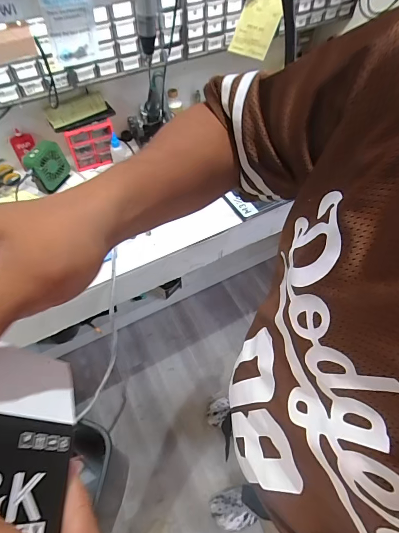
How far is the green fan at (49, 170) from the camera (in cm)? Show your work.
Endpoints: (34, 146), (62, 185)
Actual span ≈ 12.4 cm
Span in pixels = √((62 - 34)² + (185 - 146)²) = 48 px
Focal length ≈ 330 px
Distance from the camera = focal length · actual span / span in pixels = 330 · 12.4 / 48 = 85.2 cm
